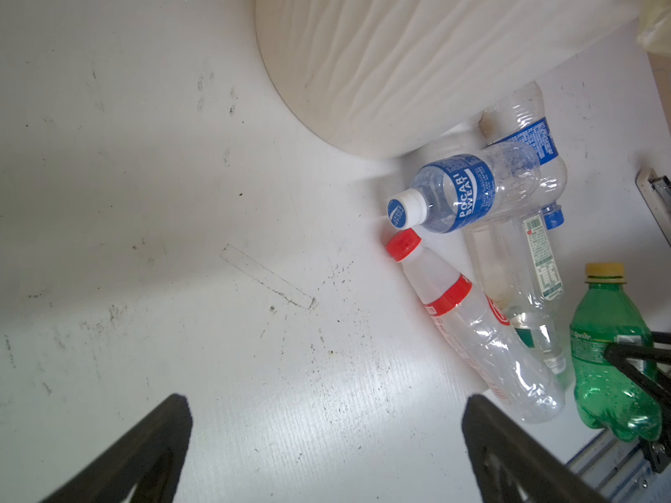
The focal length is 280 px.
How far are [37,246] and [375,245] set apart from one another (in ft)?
0.823

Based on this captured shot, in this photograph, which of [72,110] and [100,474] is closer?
[100,474]

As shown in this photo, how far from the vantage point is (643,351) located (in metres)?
0.272

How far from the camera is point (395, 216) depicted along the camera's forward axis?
0.250 metres

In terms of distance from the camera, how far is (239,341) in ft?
0.708

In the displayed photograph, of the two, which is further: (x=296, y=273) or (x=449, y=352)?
(x=449, y=352)

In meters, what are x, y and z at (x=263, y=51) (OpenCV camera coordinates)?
(-0.062, -0.162, 0.241)

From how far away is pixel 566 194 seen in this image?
1.293ft

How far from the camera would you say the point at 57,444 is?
6.67 inches

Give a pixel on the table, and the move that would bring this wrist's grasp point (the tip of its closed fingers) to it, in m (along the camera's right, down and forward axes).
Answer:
(309, 392), offset (-0.019, 0.059, 0.137)

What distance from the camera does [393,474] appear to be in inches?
9.93

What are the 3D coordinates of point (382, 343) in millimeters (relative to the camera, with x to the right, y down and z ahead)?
(43, 80, 263)

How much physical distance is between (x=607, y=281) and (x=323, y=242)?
1.005ft

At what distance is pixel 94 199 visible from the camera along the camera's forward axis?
0.191 m

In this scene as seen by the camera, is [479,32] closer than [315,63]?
Yes

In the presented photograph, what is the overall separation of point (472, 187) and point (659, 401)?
0.812ft

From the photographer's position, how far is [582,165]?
16.39 inches

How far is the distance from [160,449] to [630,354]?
0.382 m
